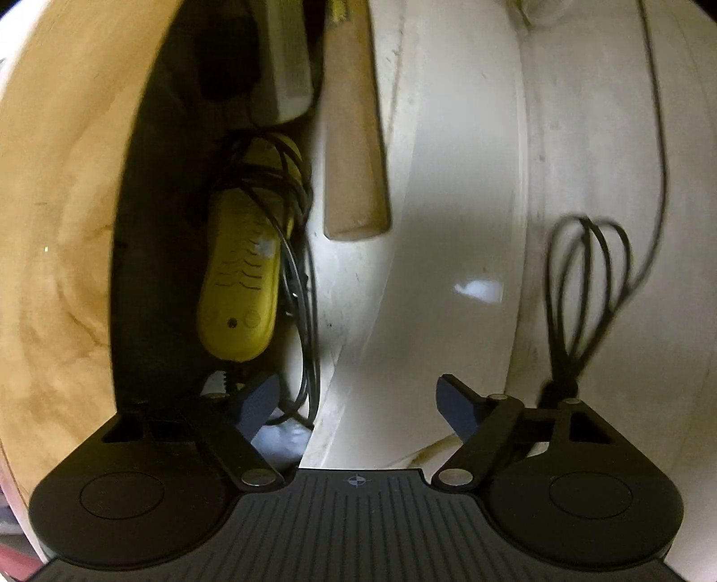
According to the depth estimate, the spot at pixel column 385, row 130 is 16cm from the camera.
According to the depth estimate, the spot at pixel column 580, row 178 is 16cm from the camera.
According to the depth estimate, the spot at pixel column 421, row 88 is 15cm from the camera.
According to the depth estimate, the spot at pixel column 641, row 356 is 13cm from the camera.
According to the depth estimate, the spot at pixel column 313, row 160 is 21cm from the camera.
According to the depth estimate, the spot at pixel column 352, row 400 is 17cm from the camera.
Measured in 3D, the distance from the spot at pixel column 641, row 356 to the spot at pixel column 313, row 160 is 23cm.
